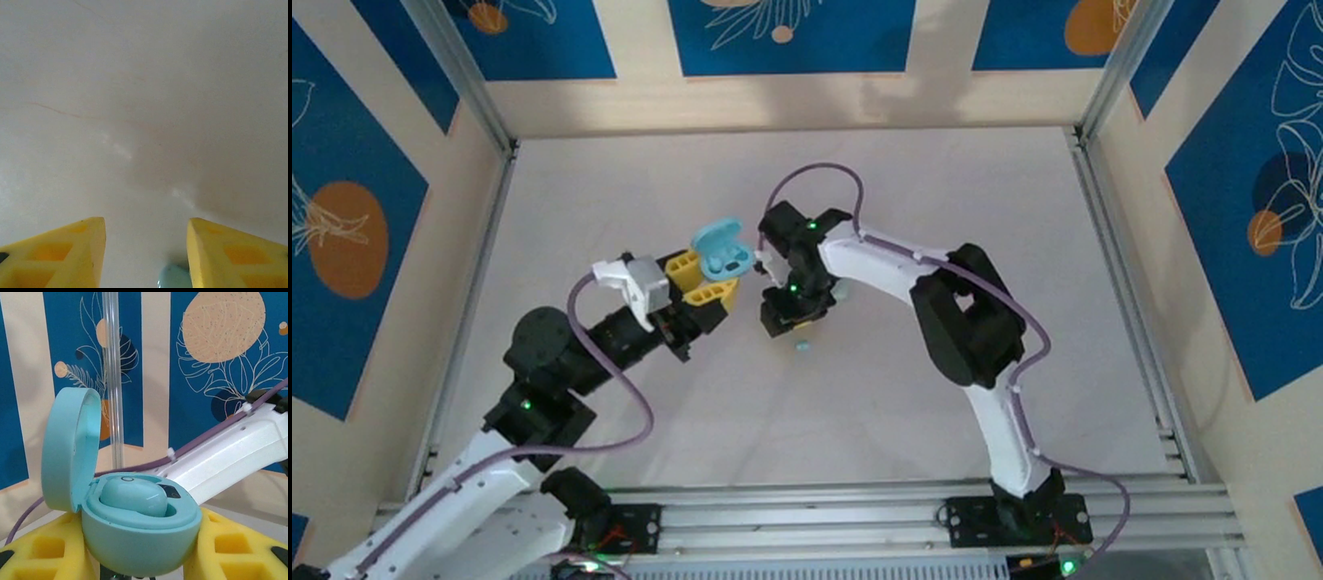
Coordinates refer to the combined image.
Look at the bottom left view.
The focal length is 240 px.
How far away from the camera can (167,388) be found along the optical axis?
0.837 m

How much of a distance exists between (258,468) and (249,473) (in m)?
0.010

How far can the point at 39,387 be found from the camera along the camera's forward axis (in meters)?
0.680

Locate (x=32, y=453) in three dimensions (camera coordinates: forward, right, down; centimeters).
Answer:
(68.6, -33.0, 5.0)

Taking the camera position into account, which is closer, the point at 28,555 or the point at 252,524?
the point at 28,555

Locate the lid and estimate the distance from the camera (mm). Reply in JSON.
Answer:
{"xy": [66, 451], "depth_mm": 59}

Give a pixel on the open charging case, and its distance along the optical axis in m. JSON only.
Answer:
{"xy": [138, 535], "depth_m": 0.060}

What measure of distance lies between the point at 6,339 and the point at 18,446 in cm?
28.3

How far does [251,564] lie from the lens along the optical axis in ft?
0.187

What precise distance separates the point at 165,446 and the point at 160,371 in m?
0.278

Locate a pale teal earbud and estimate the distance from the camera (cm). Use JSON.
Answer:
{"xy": [133, 497], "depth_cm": 7.0}

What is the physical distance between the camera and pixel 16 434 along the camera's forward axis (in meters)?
0.638

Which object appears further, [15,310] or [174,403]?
[174,403]

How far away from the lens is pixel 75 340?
768 millimetres

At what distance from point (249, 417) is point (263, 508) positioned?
620 millimetres

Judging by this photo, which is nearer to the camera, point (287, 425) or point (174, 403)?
point (287, 425)

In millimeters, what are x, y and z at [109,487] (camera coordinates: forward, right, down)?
(73, -11, 16)

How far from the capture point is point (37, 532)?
0.070 metres

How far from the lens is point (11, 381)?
60.8 cm

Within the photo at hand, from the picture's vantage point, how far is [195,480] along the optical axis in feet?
0.785
